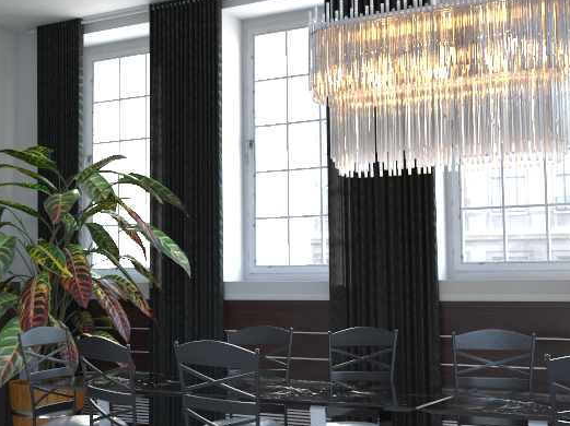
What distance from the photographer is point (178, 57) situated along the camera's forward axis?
7.10 meters

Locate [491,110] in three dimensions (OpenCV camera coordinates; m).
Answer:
(0.90, -0.45, 4.37)

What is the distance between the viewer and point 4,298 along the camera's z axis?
249 inches

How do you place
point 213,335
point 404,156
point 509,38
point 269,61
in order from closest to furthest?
point 509,38 → point 404,156 → point 213,335 → point 269,61

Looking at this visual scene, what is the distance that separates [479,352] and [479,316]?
22cm

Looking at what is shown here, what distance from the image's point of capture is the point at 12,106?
7.88 meters

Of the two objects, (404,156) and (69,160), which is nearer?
(404,156)

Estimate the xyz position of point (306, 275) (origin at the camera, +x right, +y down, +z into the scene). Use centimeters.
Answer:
(15, 45, 698)

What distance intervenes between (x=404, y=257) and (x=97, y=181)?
245 centimetres

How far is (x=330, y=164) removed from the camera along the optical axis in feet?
21.3

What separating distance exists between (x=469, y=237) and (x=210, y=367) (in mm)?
1978

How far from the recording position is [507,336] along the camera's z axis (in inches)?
197

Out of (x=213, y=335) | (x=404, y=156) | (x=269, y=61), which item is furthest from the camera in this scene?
(x=269, y=61)

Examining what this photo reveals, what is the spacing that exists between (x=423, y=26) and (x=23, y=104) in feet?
15.1

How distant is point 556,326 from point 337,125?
218cm

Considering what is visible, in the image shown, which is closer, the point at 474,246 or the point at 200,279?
the point at 474,246

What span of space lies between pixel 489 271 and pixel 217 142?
206cm

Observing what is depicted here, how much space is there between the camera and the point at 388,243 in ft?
20.7

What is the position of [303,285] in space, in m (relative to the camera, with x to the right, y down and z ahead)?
(0.12, 0.49, 6.61)

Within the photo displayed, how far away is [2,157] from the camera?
25.4 ft

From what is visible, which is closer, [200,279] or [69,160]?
[200,279]

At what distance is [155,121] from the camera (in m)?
7.15

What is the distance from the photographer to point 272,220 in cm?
716
